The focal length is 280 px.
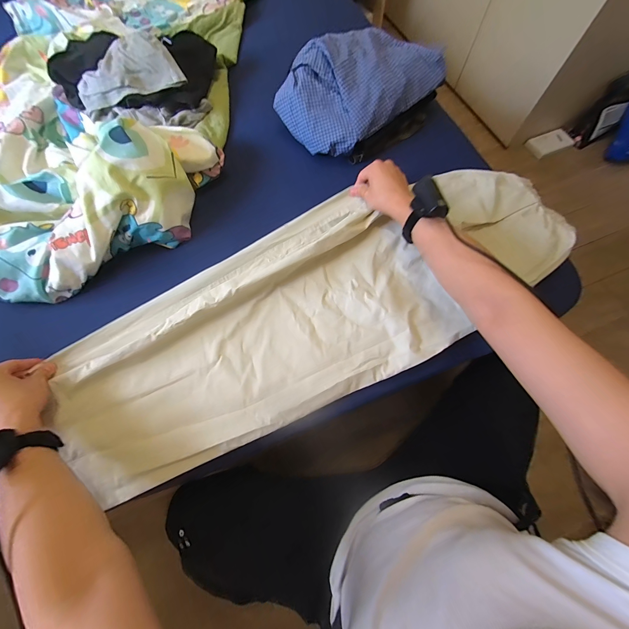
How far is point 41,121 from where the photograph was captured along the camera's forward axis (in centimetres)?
66.6

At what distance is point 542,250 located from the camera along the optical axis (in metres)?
0.550

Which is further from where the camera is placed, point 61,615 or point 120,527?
point 120,527

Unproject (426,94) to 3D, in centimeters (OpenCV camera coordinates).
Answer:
(26.5, -51.9, 66.6)

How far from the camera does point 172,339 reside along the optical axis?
482mm

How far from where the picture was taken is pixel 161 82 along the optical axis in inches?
25.34

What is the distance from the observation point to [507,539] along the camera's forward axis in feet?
0.891

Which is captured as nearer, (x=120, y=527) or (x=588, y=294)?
(x=120, y=527)

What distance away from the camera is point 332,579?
48.4 cm

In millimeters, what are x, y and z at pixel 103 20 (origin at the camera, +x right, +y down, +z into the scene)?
(-617, -860, 824)

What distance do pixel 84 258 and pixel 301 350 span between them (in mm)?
417

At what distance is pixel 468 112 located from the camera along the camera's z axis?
1500 millimetres

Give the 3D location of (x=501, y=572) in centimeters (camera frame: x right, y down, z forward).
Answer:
(15.8, 21.7, 23.8)

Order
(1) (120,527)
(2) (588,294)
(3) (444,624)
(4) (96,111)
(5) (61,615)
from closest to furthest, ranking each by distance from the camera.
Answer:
(3) (444,624)
(5) (61,615)
(4) (96,111)
(1) (120,527)
(2) (588,294)

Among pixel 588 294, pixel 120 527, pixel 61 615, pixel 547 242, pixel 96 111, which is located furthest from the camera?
pixel 588 294

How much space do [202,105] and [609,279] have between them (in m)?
1.459

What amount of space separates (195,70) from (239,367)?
73.5cm

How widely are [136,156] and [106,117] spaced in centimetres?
27.9

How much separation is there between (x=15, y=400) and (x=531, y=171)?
195.1 cm

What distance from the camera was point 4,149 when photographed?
1.973ft

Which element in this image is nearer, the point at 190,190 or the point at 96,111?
the point at 190,190

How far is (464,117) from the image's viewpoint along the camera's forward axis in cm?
152.1

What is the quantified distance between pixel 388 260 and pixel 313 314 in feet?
0.612
